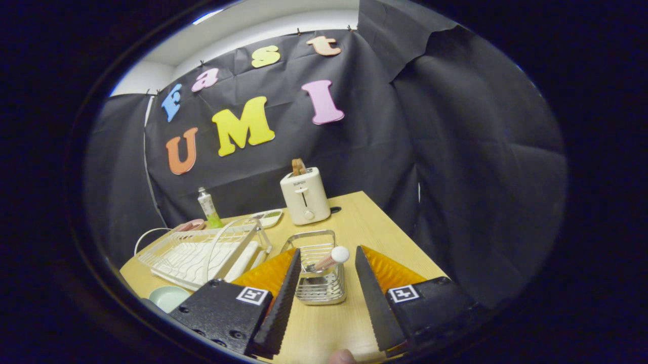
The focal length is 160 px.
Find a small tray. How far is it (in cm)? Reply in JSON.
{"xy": [269, 217], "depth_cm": 56.3}
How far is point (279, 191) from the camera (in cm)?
78.5
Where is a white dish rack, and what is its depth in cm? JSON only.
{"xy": [202, 252], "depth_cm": 30.7}
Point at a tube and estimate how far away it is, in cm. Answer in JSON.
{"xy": [208, 206], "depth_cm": 50.9}
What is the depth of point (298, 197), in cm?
44.8
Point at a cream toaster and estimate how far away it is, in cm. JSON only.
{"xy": [306, 196], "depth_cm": 44.7}
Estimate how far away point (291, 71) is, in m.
0.68
